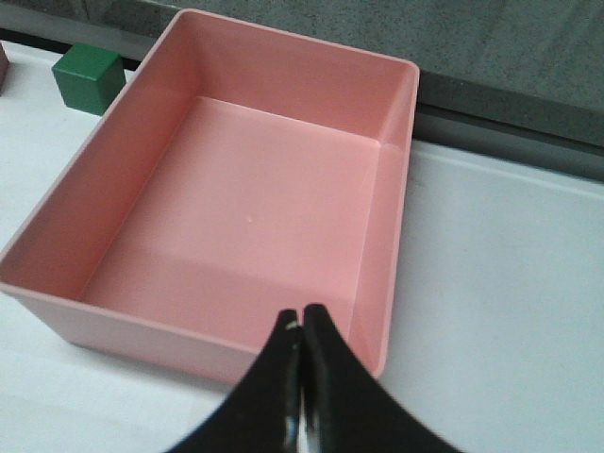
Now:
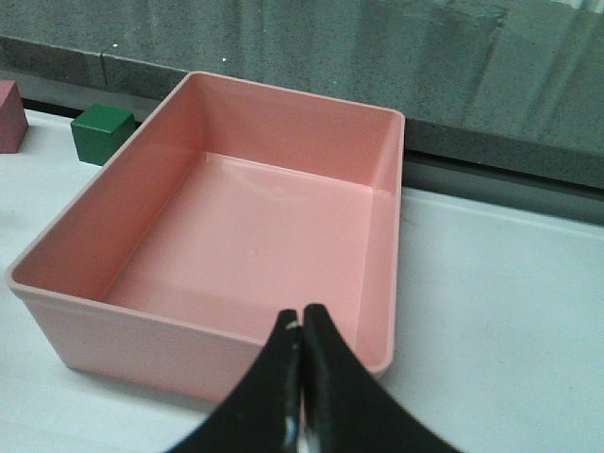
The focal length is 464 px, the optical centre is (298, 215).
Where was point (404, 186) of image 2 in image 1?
[413, 140]
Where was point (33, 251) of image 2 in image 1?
[18, 242]
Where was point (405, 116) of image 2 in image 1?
[420, 68]
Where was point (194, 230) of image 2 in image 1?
[191, 191]
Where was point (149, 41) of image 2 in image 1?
out of view
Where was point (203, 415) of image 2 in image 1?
[200, 392]
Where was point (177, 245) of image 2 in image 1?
[173, 209]
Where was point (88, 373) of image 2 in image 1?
[86, 348]
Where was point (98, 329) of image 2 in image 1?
[91, 323]
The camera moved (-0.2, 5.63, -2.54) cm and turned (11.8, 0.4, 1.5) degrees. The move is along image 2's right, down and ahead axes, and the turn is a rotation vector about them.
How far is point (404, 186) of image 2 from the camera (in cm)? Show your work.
In image 1: (413, 140)
Lens distortion: small
With the camera's turn undone = (413, 140) rotated by (-11.8, -0.4, -1.5) degrees = (407, 233)
Parallax in y = 233 - 186 = 47 px
Pixels from centre = 233 - 215 = 18 px
Depth = (focal length × move down - pixels from centre × move ahead) / parallax = (464 × 5.63 - 18 × (-2.54)) / 47 = (2612.32 - (-45.72)) / 47 = 2658.04 / 47 = 56.6 cm
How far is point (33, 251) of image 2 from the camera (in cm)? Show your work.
In image 1: (18, 242)
Lens distortion: small
With the camera's turn undone = (18, 242) rotated by (-11.8, -0.4, -1.5) degrees = (5, 349)
Parallax in y = 349 - 251 = 98 px
Pixels from centre = 349 - 215 = 134 px
Depth = (focal length × move down - pixels from centre × move ahead) / parallax = (464 × 5.63 - 134 × (-2.54)) / 98 = (2612.32 - (-340.36)) / 98 = 2952.68 / 98 = 30.1 cm
